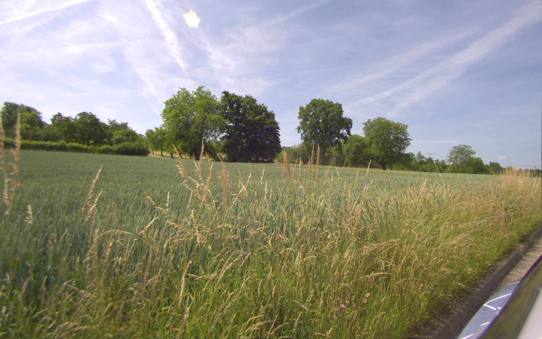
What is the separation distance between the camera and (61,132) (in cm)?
6120

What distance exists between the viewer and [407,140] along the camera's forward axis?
78836mm

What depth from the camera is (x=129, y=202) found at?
3.99 m

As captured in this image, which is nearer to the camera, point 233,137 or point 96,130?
point 233,137

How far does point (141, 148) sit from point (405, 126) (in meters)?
68.5

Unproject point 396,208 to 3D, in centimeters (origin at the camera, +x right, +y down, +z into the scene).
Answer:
(238, 74, 518)

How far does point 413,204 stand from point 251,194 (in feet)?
9.16

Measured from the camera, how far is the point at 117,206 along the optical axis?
391 cm

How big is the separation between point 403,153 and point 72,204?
86.5 m

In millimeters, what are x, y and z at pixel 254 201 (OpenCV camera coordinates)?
(-218, 568, 4650)

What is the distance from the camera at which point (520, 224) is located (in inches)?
216

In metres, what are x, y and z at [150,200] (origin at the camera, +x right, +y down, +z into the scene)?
(-1.69, 0.47, 4.04)

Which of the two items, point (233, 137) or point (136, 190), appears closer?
point (136, 190)

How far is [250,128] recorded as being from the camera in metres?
49.8

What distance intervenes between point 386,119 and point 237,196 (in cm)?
7854

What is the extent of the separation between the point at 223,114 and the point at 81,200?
47253 millimetres

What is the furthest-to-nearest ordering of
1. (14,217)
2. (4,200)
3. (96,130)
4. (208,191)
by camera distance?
(96,130) → (208,191) → (4,200) → (14,217)

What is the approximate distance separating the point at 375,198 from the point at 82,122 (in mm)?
72222

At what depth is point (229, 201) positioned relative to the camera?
15.6 feet

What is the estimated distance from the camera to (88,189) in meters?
4.46

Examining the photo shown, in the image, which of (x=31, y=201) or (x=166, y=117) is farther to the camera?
(x=166, y=117)

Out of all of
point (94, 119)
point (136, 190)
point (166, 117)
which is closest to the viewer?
point (136, 190)

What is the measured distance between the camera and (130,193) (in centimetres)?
429
